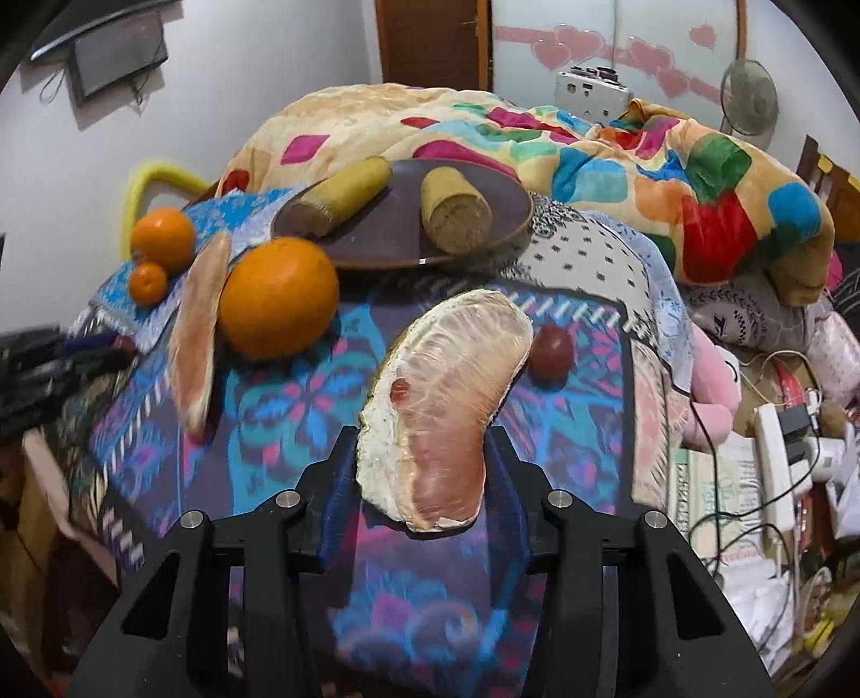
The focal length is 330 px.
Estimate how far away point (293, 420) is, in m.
0.134
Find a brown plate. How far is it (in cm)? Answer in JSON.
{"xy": [383, 236], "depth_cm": 21.7}
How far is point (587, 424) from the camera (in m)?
0.124
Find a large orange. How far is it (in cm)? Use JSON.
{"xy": [279, 299], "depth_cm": 12.9}
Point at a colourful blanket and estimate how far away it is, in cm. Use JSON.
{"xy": [580, 166], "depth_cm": 41.1}
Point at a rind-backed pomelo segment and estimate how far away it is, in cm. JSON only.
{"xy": [449, 371], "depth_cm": 11.8}
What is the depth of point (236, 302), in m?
0.130
